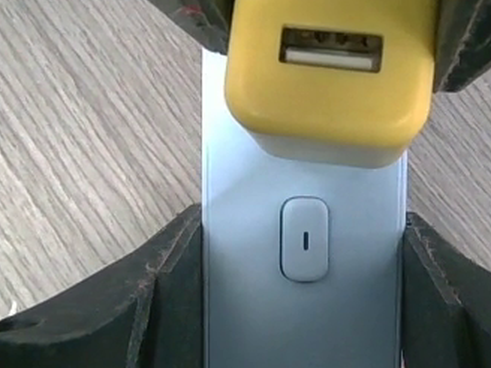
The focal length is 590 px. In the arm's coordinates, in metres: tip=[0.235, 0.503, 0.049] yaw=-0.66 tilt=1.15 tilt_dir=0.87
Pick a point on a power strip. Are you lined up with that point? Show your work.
Power strip: pixel (304, 355)
Spot straight below the gripper: (307, 227)
Gap right in the image ≈ -0.002 m
Gap up in the image ≈ -0.030 m
Image right, in the arm's axes = (cos(yaw), sin(yaw)) = (cos(-0.66), sin(-0.66)) = (0.790, -0.613)
Image up, in the arm's axes = (-sin(yaw), cos(yaw)) = (0.613, 0.790)
Move = gap right × image right + gap up × image up = -0.002 × (0.790, -0.613) + (-0.030) × (0.613, 0.790) = (-0.020, -0.022) m
Goal = tip + move = (0.235, 0.503) + (-0.020, -0.022) = (0.215, 0.481) m
Distance to move = √((-0.020)² + (-0.022)²) = 0.030 m
Lined up (within 0.02 m)? 0.030 ≥ 0.02, so no
